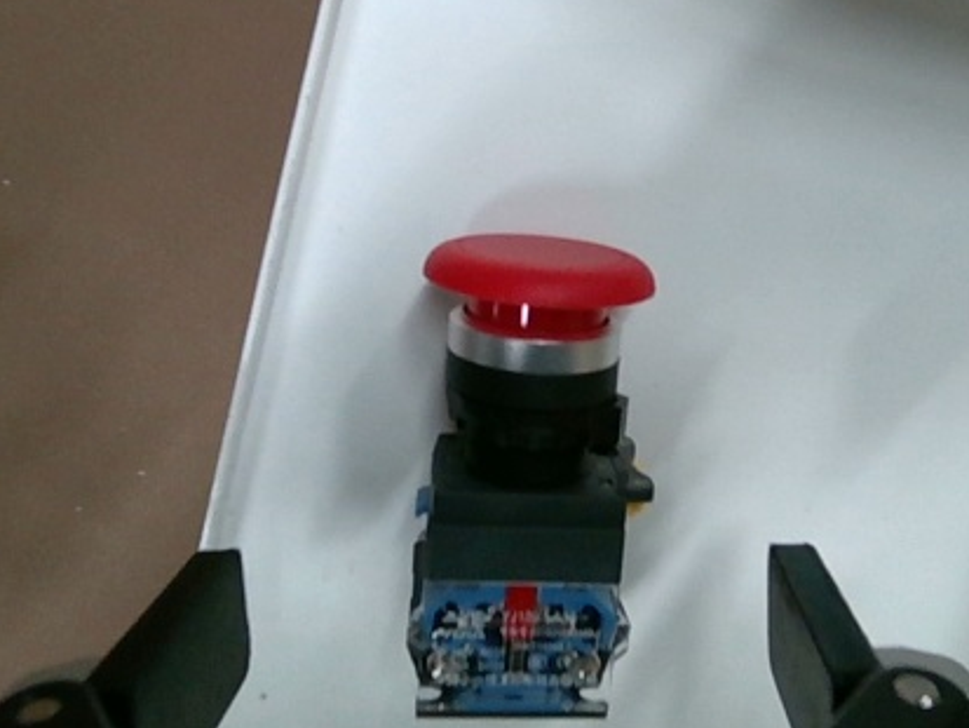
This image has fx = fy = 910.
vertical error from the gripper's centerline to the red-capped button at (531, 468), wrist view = Up: 2.3 centimetres.
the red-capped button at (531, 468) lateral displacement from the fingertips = Right: 0.5 centimetres.
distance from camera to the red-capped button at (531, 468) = 14.8 centimetres.
